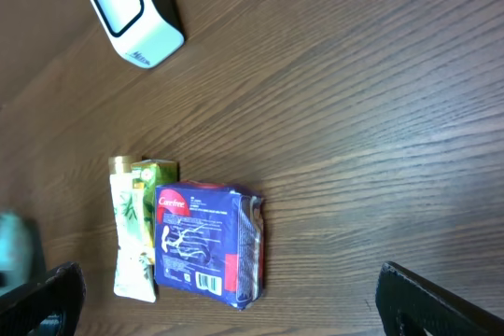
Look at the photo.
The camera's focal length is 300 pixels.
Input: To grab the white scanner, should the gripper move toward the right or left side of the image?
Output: left
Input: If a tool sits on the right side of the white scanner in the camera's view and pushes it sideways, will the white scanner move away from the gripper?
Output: yes
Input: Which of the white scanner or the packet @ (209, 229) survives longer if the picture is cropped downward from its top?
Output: the packet
